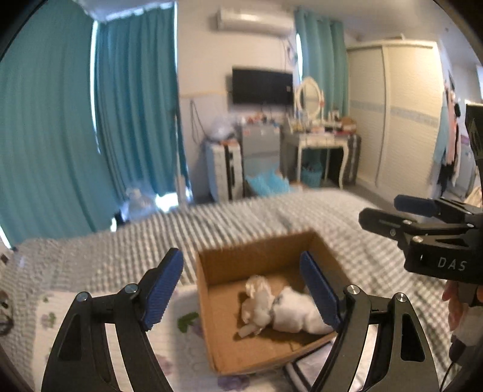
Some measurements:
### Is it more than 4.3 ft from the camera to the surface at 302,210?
no

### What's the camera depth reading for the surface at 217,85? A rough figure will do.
around 6 ft

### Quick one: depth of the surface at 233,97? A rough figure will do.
around 6 ft

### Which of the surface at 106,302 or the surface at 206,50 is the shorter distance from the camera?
the surface at 106,302

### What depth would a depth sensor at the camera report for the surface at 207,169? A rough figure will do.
around 7 ft

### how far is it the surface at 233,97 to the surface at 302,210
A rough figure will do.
around 5 ft

